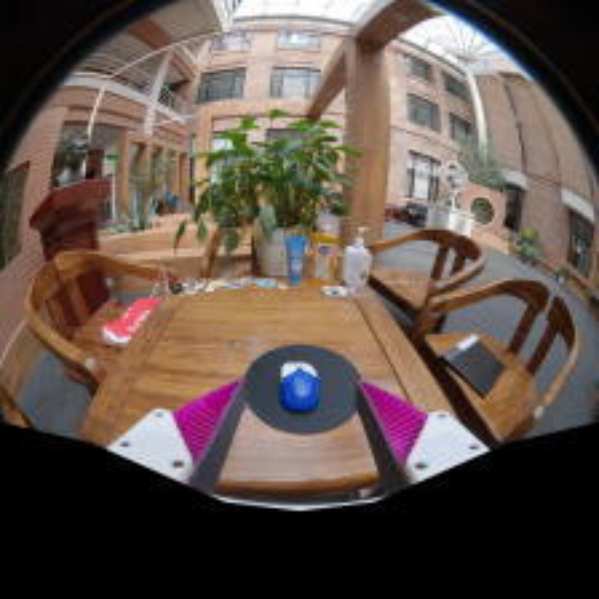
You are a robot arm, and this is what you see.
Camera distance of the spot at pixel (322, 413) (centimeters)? About 34.1 centimeters.
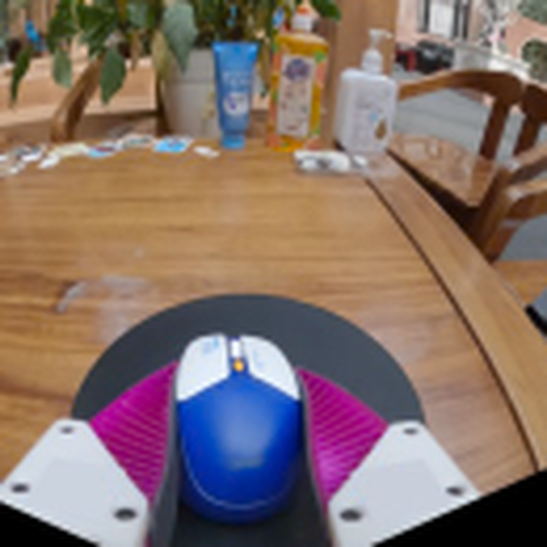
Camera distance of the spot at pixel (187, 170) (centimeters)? About 45.3 centimeters.
